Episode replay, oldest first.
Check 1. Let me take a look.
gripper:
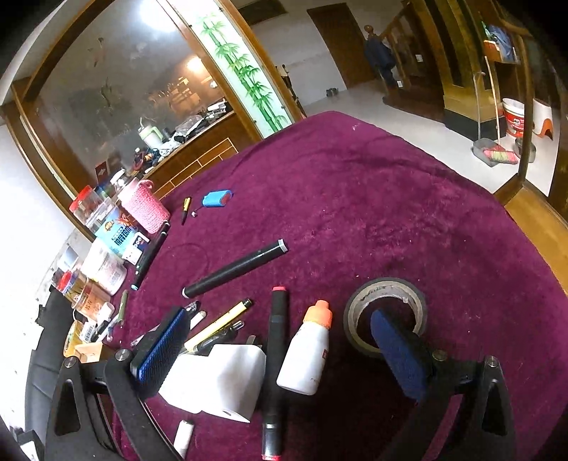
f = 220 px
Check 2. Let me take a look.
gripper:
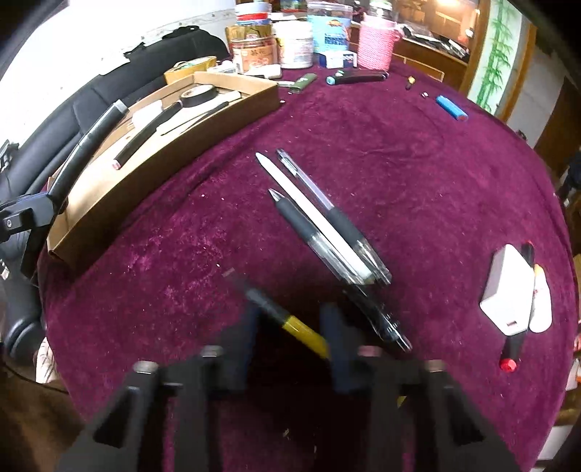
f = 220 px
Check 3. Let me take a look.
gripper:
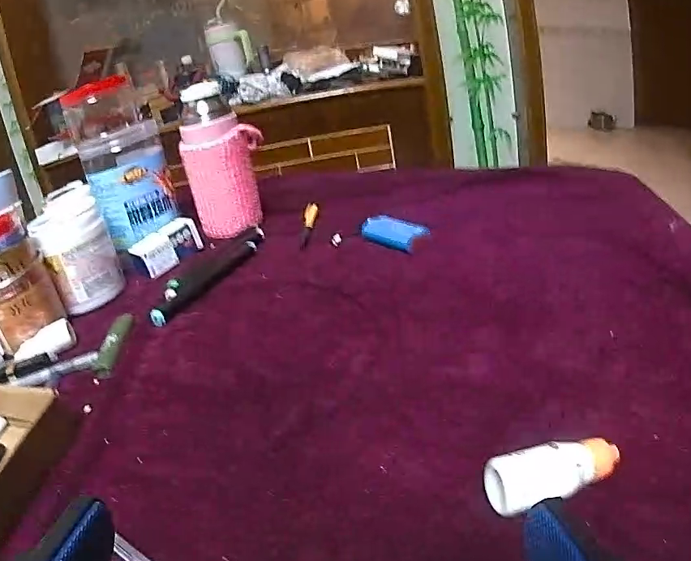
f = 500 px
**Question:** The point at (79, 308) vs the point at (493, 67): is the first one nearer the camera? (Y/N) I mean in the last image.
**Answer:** Y.

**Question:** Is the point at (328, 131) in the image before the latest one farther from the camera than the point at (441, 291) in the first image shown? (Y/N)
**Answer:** Y.

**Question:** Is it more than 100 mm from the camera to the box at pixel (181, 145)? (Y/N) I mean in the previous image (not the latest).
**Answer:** Y.

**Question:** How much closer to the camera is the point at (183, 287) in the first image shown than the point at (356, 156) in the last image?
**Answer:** 957 mm.

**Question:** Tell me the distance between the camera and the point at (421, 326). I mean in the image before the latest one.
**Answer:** 116 mm.

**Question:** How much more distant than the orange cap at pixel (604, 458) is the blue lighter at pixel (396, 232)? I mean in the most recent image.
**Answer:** 284 mm.

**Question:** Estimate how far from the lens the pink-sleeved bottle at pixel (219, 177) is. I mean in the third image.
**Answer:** 538 mm.

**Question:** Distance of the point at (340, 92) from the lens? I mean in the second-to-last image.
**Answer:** 268 mm.

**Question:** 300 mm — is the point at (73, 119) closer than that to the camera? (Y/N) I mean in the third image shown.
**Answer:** N.

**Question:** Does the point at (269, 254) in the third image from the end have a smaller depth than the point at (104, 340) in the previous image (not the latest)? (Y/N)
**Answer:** N.

